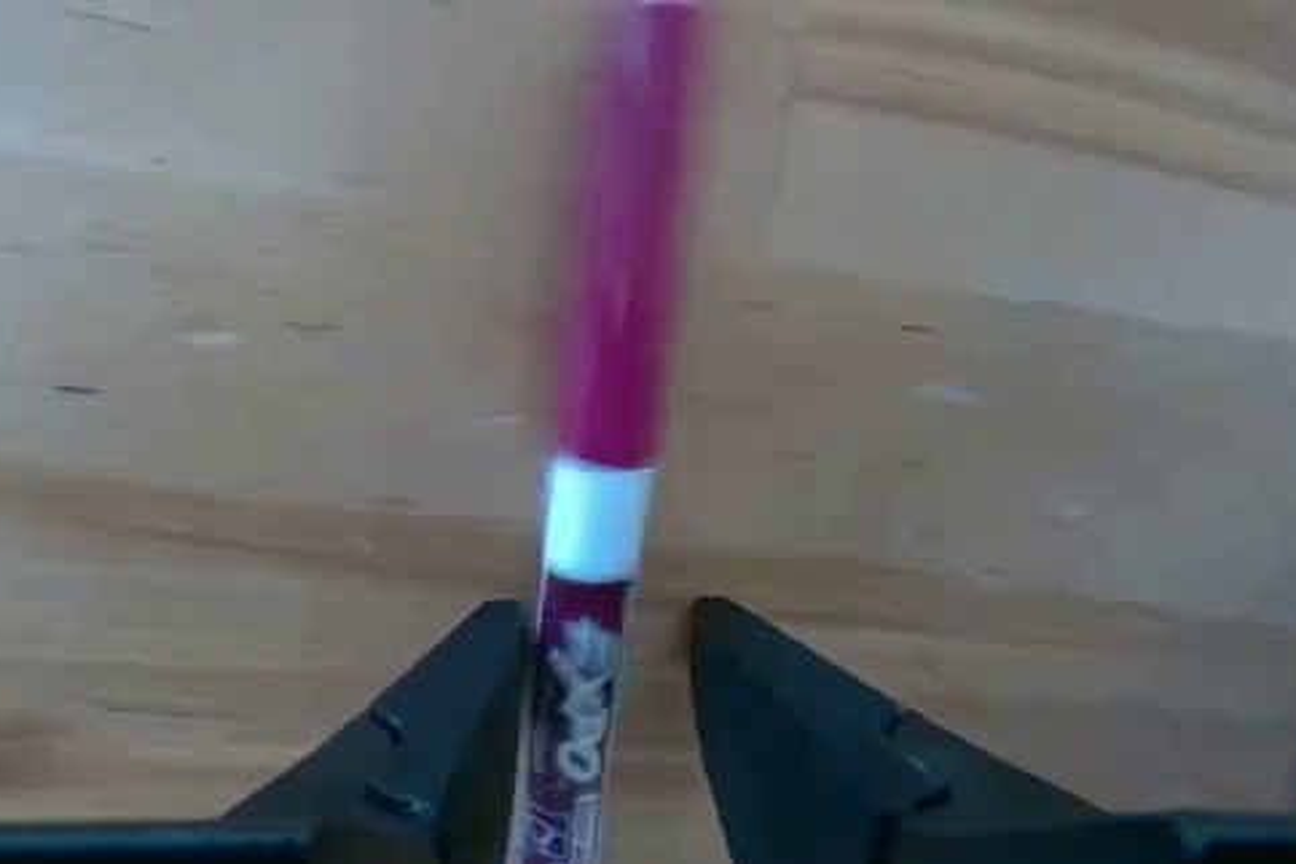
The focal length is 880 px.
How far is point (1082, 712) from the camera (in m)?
0.122
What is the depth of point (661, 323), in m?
0.098
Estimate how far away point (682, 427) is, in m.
0.105
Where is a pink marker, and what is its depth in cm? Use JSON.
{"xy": [637, 135], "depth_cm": 9.2}
